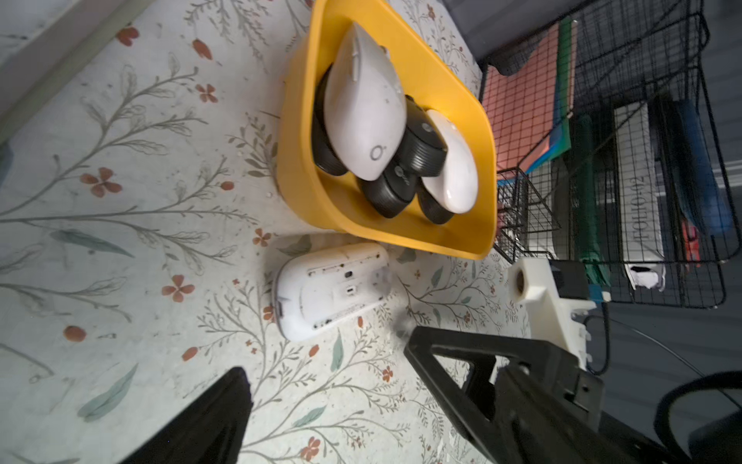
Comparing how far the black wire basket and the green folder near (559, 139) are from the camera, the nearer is the green folder.
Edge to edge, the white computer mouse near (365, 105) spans 59 millimetres.
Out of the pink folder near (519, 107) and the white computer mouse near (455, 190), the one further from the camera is the pink folder.
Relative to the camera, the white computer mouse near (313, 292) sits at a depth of 175 millimetres.
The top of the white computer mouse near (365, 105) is 70 millimetres above the table.
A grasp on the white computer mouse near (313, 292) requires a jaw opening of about 52 millimetres.
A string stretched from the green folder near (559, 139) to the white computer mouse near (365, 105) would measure 277 millimetres.
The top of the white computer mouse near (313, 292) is 30 millimetres above the table.
